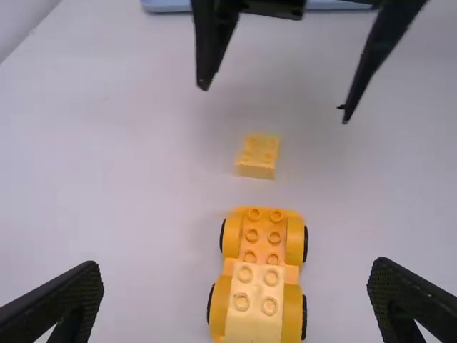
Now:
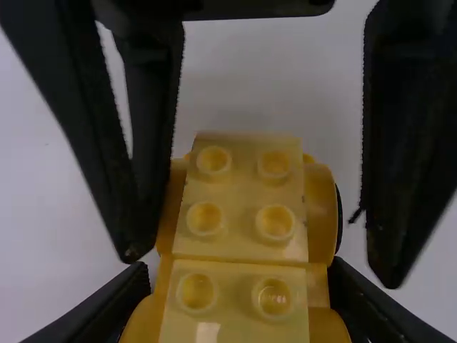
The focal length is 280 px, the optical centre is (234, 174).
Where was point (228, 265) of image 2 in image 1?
[260, 265]
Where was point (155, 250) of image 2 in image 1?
[222, 255]
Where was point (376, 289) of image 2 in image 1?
on the gripper
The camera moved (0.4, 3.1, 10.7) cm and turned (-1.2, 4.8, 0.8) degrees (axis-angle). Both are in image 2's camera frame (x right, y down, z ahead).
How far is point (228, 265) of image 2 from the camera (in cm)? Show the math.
In image 1: (260, 265)
Lens distortion: small
Corrected for the turn = (260, 265) rotated by (1.2, -4.8, -0.8) degrees = (238, 258)
Disparity in x = 238 - 228 = 10 px
Pixels from centre = 238 - 234 = 4 px
Depth = (focal length * move right - pixels from centre * move ahead) / disparity = (280 * 0.4 - 4 * 10.7) / 10 = (112 - 42.8) / 10 = 69.2 / 10 = 6.9 cm
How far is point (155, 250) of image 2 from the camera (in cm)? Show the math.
In image 1: (222, 255)
Lens distortion: small
Corrected for the turn = (222, 255) rotated by (1.2, -4.8, -0.8) degrees = (200, 250)
Disparity in x = 200 - 155 = 45 px
Pixels from centre = 200 - 234 = -34 px
Depth = (focal length * move right - pixels from centre * move ahead) / disparity = (280 * 0.4 - (-34) * 10.7) / 45 = (112 - (-363.8)) / 45 = 475.8 / 45 = 10.6 cm
